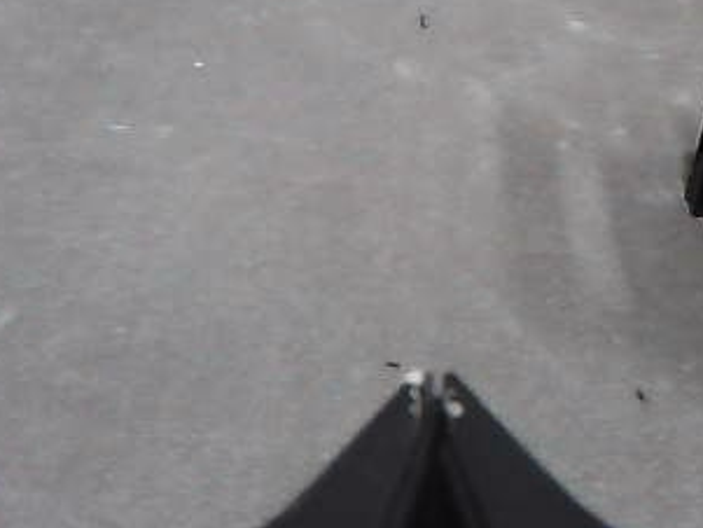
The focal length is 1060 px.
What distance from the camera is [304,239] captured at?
1.179ft

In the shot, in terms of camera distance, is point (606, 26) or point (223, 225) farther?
point (606, 26)

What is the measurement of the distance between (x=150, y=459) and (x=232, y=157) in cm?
14.8

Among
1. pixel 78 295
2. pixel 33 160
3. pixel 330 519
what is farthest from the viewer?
pixel 33 160

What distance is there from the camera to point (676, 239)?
373mm

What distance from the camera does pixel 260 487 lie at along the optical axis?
0.274 metres

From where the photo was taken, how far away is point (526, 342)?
324 millimetres

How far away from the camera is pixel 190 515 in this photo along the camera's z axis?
267 millimetres

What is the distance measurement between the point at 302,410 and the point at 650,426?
98mm

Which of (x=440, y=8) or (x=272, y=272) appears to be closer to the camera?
(x=272, y=272)

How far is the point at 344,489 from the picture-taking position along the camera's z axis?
100 millimetres

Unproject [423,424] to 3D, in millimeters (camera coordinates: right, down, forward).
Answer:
(8, 17, 115)

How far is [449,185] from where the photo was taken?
0.392m

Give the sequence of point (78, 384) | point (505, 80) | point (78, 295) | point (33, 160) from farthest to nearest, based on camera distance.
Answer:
1. point (505, 80)
2. point (33, 160)
3. point (78, 295)
4. point (78, 384)

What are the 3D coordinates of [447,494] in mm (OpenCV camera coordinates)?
(10, 23, 107)

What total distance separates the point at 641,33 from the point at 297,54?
0.573 feet

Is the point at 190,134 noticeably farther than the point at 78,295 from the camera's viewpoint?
Yes

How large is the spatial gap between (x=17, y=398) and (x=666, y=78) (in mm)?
320

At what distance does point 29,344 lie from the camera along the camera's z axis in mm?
313

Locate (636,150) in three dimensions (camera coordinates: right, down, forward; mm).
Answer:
(116, -46, 421)

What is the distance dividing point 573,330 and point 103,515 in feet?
0.489

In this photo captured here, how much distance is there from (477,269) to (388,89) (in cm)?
12.7

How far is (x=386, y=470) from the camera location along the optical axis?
0.104 metres
